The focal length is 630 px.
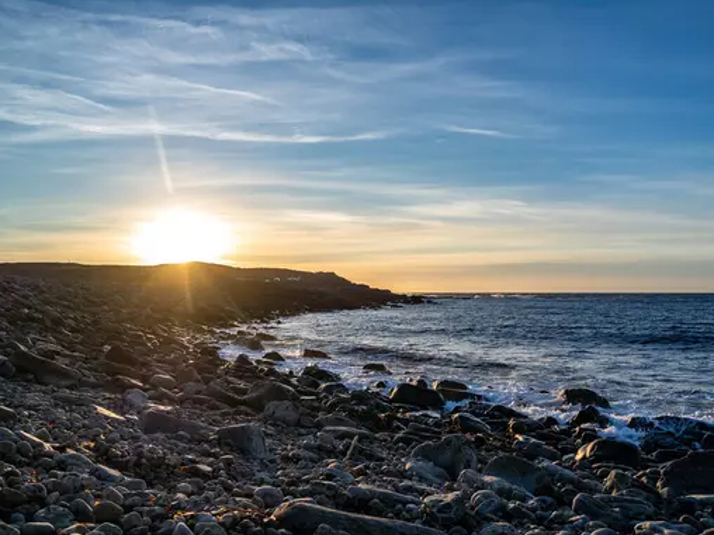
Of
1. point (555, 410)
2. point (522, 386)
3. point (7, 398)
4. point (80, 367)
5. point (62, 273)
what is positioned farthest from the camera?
point (62, 273)

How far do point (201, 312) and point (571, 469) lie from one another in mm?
35087

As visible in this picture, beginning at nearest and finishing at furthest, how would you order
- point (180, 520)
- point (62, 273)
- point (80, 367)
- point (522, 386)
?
point (180, 520)
point (80, 367)
point (522, 386)
point (62, 273)

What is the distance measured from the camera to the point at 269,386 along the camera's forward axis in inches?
487

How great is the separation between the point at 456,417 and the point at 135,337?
12435 mm

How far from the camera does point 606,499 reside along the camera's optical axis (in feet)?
25.7

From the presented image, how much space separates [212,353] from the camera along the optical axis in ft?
69.7

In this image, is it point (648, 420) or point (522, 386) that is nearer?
point (648, 420)

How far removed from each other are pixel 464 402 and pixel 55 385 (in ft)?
31.4

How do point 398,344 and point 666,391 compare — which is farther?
point 398,344

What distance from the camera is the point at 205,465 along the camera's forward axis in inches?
265

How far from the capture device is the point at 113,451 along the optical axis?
21.0ft

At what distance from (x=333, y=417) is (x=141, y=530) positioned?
6546 millimetres

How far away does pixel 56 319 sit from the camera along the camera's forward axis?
19940mm

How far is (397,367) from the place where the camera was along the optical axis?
892 inches

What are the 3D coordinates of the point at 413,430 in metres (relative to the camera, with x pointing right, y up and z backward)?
(1.05, -3.01, -11.57)

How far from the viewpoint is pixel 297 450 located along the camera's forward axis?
333 inches

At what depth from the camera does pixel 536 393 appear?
17029 millimetres

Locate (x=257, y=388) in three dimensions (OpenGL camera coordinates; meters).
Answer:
(-1.96, -2.40, -12.54)

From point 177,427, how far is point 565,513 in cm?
485

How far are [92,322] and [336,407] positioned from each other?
47.0 feet

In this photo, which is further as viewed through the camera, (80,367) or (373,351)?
(373,351)

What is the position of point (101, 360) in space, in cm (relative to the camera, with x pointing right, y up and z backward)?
(-533, -195, -1332)
